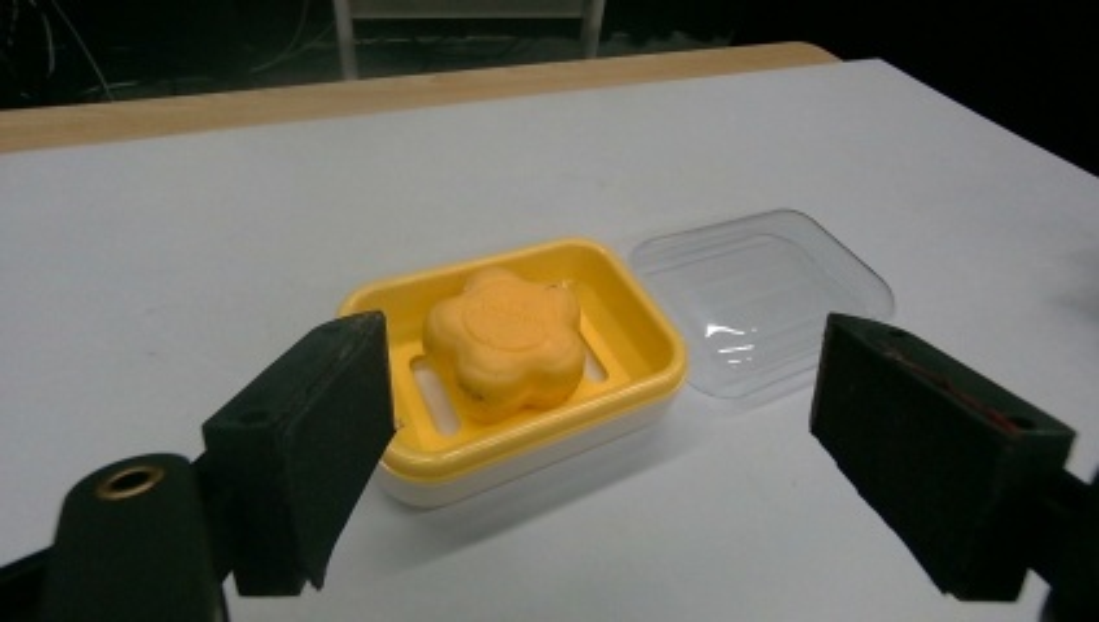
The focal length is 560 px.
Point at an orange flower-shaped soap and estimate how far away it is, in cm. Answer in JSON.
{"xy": [506, 343], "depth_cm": 20.7}
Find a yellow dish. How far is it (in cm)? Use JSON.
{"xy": [641, 314], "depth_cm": 24.7}
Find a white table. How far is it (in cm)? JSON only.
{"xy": [234, 244], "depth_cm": 28.9}
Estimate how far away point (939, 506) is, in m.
0.07
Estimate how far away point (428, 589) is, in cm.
19.1
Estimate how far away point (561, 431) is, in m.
0.20
